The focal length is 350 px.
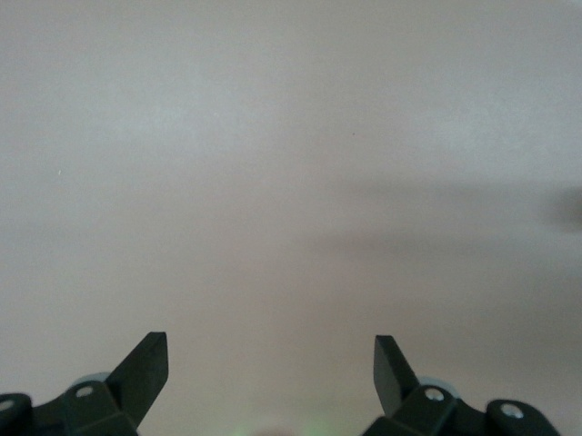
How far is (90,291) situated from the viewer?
633mm

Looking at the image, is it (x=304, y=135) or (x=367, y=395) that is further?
(x=367, y=395)

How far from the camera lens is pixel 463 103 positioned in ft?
1.887

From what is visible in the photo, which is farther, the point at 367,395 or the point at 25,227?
the point at 367,395

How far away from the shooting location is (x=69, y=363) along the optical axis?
0.662 metres

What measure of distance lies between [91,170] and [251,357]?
0.437 metres

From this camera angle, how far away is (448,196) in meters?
0.606

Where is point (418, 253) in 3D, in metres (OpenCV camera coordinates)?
(0.222, 0.057, 0.626)

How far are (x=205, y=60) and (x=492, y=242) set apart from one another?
57.9cm

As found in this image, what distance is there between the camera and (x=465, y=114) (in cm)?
57.9

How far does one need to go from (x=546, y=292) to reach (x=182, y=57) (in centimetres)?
75.7

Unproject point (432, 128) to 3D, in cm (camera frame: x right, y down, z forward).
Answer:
(23.0, -15.5, 58.3)

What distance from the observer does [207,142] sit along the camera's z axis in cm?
58.3

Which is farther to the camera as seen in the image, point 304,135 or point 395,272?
point 395,272

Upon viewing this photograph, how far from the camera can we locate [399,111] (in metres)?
0.578

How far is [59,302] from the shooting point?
2.087 feet

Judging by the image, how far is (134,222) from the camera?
0.608m

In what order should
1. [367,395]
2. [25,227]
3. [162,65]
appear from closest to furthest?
[162,65] → [25,227] → [367,395]

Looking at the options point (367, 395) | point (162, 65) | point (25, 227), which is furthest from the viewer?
point (367, 395)

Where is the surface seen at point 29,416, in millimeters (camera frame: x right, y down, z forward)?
(-69, 51, 92)

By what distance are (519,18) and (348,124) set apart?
310 mm

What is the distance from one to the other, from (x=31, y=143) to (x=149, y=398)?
62.2 centimetres

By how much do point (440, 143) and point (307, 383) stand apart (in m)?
0.501
